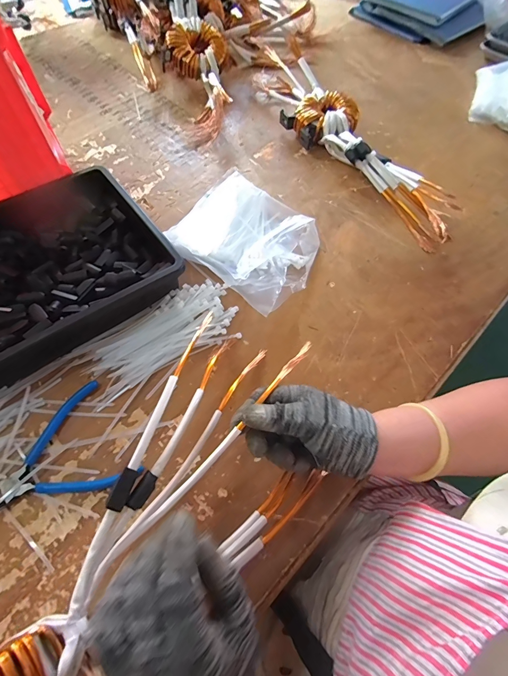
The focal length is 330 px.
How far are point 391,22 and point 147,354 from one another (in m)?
1.087

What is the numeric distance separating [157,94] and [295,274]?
55.7 cm

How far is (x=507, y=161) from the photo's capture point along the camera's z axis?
62.5 centimetres

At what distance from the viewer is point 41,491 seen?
0.333 metres

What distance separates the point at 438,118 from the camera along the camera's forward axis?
0.700 m

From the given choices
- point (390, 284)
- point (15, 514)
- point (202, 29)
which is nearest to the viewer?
point (15, 514)

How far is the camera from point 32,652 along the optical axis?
21.3cm

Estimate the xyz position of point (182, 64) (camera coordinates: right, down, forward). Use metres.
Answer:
(-0.147, -0.563, 0.676)

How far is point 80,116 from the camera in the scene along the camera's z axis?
0.662 m

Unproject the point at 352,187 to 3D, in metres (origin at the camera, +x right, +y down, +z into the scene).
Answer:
(0.175, -0.267, 0.583)

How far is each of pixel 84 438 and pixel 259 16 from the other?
0.951 meters

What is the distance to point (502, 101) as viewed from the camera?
0.654 m

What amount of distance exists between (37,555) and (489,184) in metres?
0.854

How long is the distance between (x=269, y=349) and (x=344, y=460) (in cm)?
18.3

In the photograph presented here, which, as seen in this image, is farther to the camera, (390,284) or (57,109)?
(57,109)

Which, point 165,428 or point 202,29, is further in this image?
point 202,29

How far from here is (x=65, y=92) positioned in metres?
0.705

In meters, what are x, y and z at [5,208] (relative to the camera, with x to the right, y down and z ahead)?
(-0.356, -0.185, 0.470)

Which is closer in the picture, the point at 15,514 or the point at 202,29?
the point at 15,514

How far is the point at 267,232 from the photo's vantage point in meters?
0.513

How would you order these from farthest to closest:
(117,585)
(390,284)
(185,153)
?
(185,153) > (390,284) > (117,585)

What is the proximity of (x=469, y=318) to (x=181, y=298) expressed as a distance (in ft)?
1.325

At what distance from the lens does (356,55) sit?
0.814 m
